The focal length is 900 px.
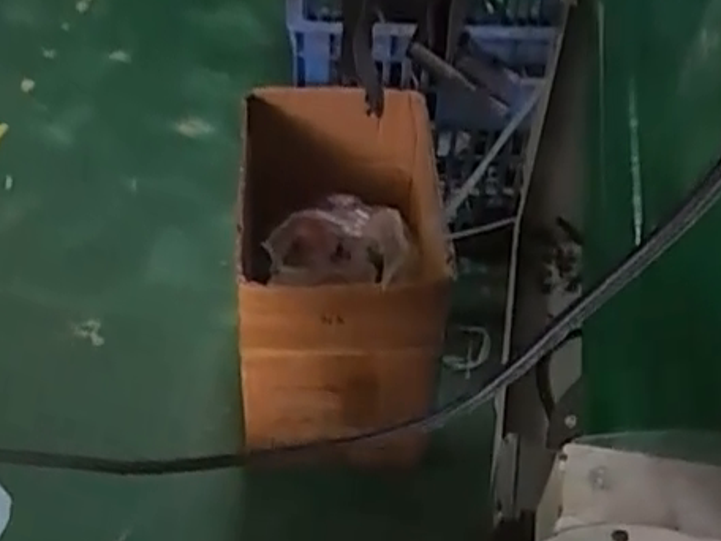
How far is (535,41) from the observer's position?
1.536m

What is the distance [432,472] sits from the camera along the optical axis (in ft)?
4.333

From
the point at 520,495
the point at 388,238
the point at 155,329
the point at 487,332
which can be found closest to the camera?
the point at 520,495

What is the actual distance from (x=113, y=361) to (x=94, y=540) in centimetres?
45.1

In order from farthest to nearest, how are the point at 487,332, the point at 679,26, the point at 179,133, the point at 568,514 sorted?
1. the point at 179,133
2. the point at 487,332
3. the point at 679,26
4. the point at 568,514

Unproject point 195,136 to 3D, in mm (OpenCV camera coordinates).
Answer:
(-371, -299, 2024)

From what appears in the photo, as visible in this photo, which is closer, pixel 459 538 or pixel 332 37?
pixel 459 538

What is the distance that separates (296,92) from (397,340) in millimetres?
417

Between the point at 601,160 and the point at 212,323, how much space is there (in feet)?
2.560

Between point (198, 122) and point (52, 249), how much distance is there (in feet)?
1.685

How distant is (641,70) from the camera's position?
2.728ft

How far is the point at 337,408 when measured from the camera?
3.898 feet

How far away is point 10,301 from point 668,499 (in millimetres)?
1431

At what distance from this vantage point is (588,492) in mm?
376

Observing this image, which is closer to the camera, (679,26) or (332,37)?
(679,26)

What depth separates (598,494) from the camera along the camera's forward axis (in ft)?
1.226

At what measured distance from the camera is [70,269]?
1.631 metres

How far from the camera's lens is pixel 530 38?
61.67 inches

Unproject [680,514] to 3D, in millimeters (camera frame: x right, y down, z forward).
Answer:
(132, 101, 368)

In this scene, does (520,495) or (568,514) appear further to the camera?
(520,495)

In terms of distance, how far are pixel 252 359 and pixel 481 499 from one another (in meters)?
0.379

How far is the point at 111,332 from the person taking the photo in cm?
155.6

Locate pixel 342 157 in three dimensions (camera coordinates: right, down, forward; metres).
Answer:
(-0.027, -0.168, 1.346)
